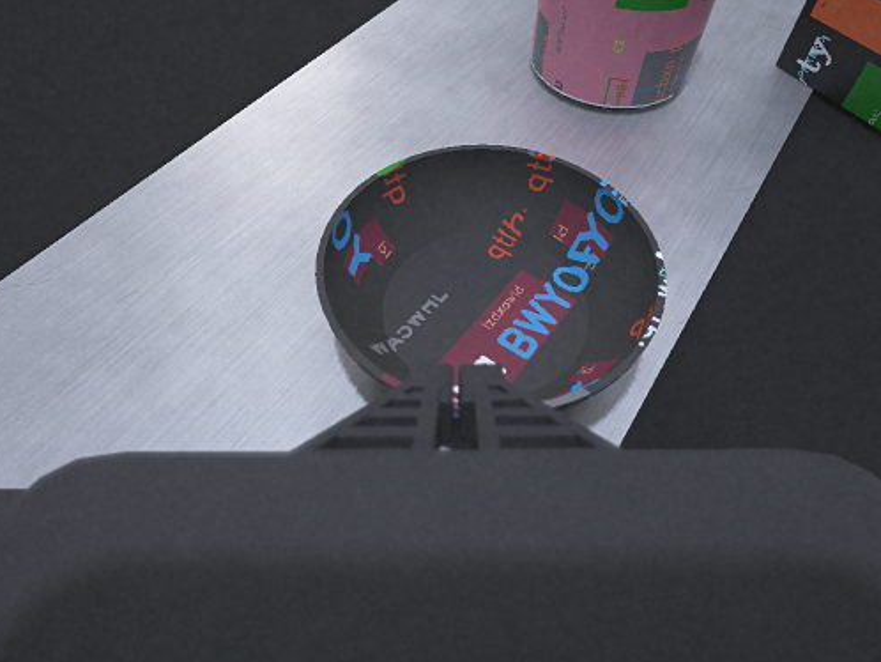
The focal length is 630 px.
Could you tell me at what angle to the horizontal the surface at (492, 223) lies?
about 40°
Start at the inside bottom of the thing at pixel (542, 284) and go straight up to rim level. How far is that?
about 2.5 cm
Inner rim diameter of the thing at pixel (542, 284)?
about 9.9 cm
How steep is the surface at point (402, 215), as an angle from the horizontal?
about 52°
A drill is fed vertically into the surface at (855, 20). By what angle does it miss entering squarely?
about 90°
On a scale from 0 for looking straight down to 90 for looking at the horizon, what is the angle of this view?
about 35°
